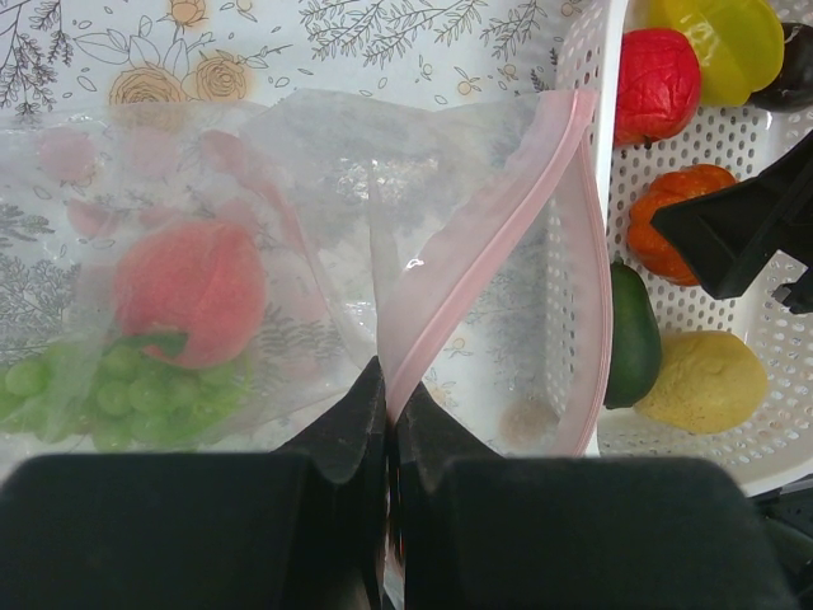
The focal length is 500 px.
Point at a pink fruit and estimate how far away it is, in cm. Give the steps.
Position in the image: (193, 278)
Edge pixels: (114, 294), (264, 294)
Size in pixels = 264 - 114 = 150 px
Actual size ≈ 8.2 cm
Distance from the camera = focal length * actual size / size in pixels = 500 * 8.2 / 150 = 27.3 cm
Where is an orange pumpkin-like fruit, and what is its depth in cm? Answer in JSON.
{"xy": [699, 181], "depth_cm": 33.0}
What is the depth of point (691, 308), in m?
0.397
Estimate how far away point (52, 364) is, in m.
0.277
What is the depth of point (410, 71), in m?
0.303
